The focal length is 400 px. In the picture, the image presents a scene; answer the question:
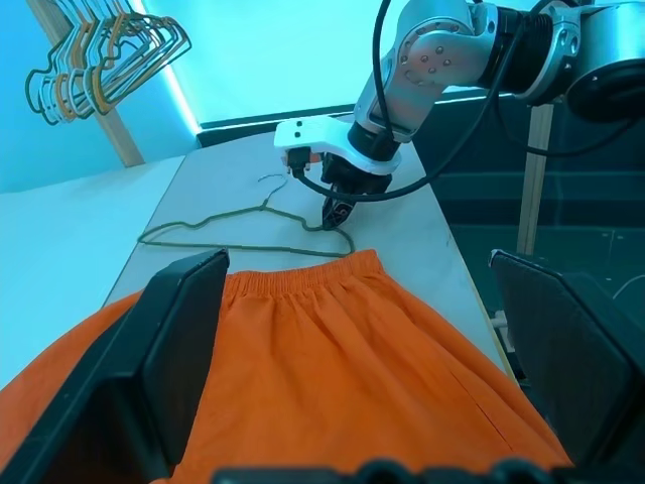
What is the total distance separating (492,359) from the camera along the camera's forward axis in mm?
282

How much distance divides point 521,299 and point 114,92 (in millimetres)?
687

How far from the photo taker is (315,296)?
1.166 ft

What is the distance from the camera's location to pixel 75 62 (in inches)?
24.22

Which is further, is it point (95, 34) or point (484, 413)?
point (95, 34)

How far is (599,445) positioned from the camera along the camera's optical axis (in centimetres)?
6.6

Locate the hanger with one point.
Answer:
(207, 219)

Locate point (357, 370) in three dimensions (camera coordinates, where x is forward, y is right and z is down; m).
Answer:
(0.284, 0.025, 0.091)

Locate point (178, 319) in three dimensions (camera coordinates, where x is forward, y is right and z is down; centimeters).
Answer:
(7.1, -2.6, 1.3)

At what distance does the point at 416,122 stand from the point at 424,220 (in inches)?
4.57

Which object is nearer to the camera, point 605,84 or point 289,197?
point 605,84

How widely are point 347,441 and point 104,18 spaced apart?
0.72 m

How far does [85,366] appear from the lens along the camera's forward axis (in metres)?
0.06

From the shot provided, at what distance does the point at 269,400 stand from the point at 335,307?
0.294 ft

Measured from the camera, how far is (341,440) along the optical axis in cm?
25.6

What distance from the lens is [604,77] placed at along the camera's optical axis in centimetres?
26.8

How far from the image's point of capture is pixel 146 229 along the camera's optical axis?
545 millimetres

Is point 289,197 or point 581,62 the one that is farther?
point 289,197
